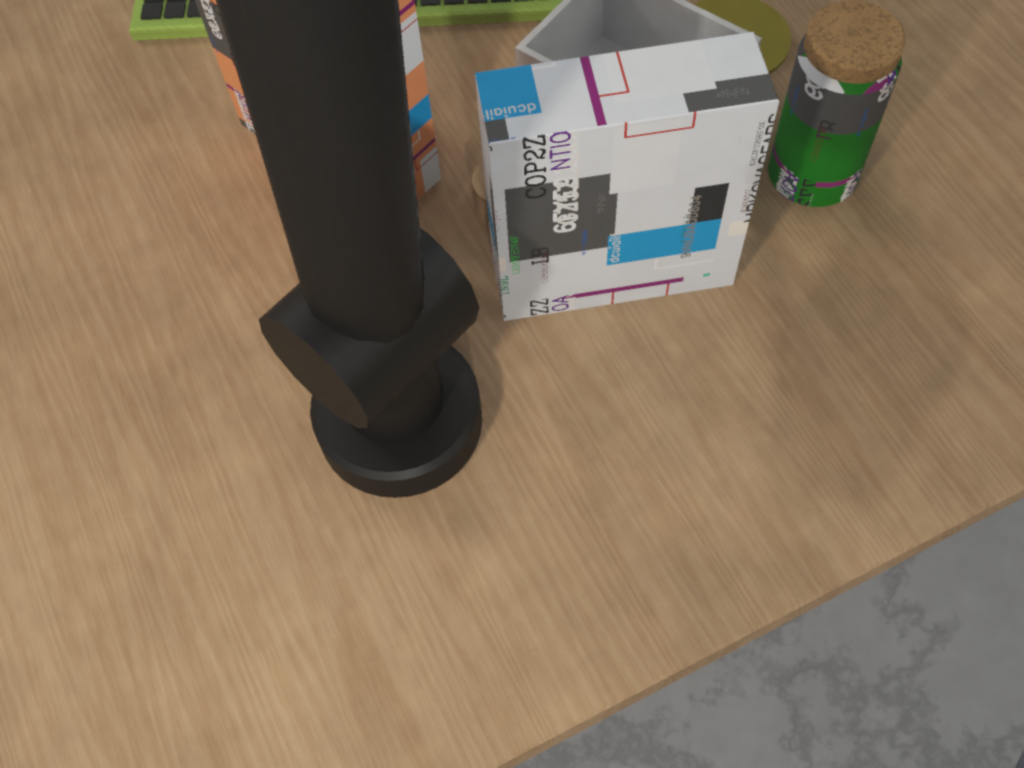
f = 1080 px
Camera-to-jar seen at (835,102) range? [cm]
68.5 centimeters

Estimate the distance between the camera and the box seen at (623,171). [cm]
62.5 centimeters

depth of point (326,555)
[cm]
67.1 centimeters

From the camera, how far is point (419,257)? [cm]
53.2 centimeters

